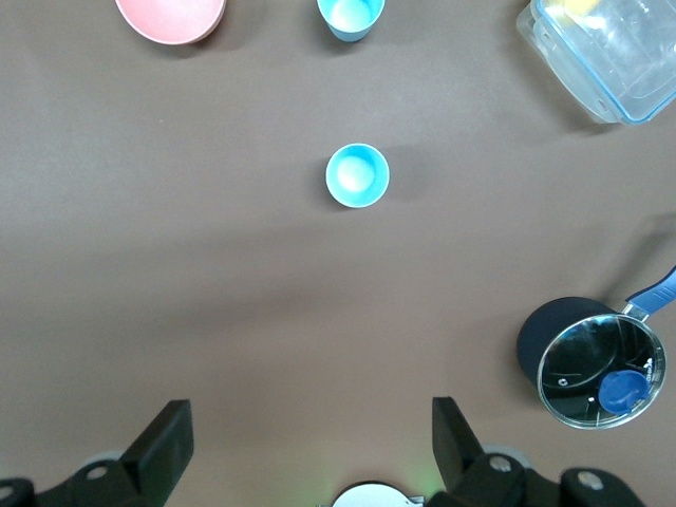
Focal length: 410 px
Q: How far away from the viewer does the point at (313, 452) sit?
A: That's 682 mm.
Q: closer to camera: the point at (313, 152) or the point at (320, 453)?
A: The point at (313, 152) is closer.
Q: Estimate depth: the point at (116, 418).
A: Estimated at 672 mm.
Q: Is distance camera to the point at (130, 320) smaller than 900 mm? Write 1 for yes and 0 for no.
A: 1
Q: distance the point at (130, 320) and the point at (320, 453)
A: Roughly 376 mm in a straight line.
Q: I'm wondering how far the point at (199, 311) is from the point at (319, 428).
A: ~274 mm
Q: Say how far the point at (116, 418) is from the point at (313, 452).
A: About 331 mm, straight-line.
